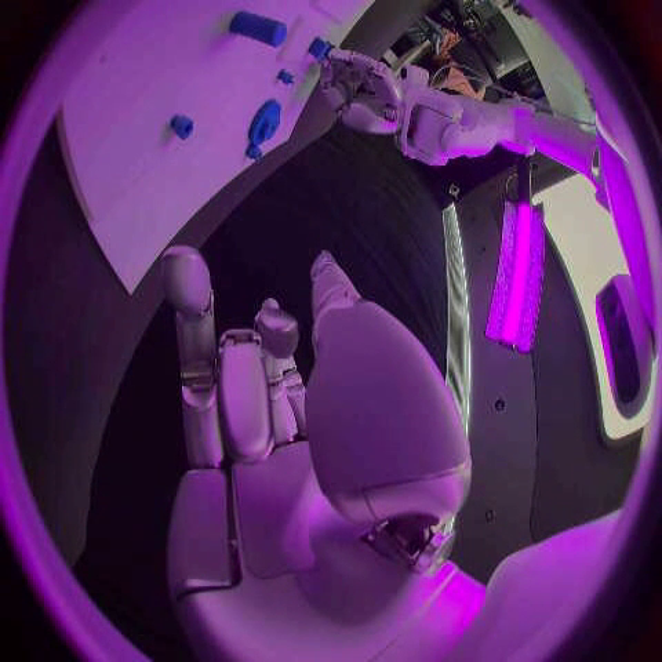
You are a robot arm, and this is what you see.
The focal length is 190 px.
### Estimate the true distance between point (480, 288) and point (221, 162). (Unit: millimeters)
2201 mm

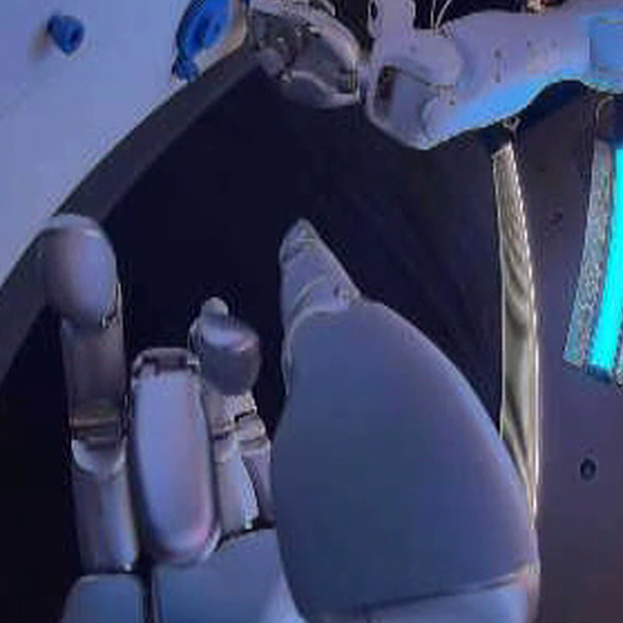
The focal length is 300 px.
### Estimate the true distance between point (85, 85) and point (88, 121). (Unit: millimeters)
32 mm

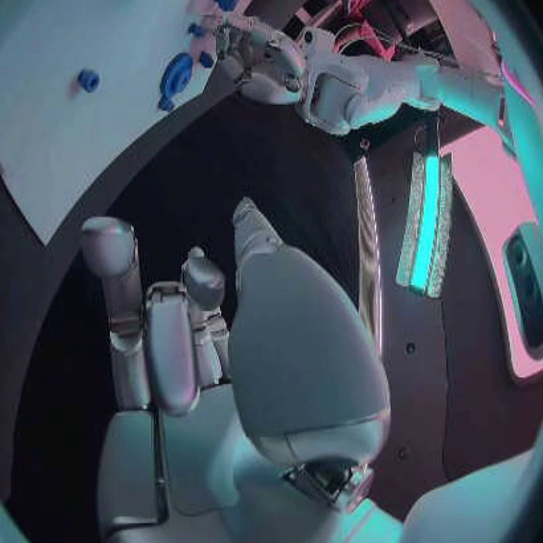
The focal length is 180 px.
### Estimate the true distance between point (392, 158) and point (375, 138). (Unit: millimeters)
581 mm

